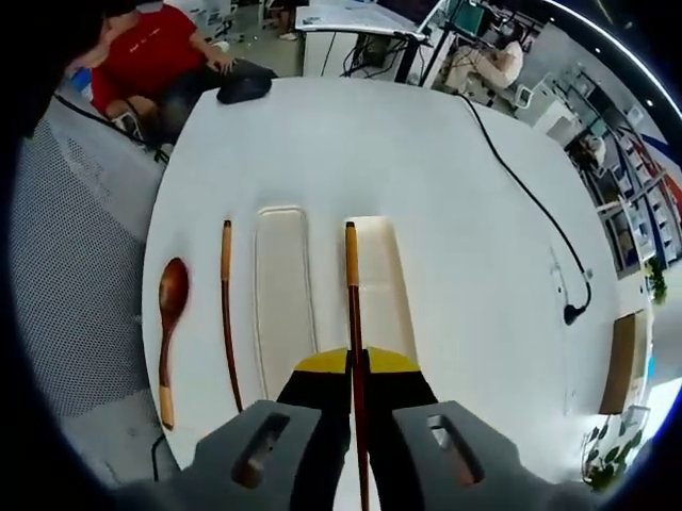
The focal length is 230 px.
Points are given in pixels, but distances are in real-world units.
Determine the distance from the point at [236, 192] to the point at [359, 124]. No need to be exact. 8 in
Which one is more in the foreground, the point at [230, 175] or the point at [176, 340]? The point at [176, 340]
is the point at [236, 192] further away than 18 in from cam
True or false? False
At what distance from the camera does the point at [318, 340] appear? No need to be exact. 7 in
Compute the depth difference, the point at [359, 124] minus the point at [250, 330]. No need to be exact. 5 in
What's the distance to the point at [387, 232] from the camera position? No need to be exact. 9 in
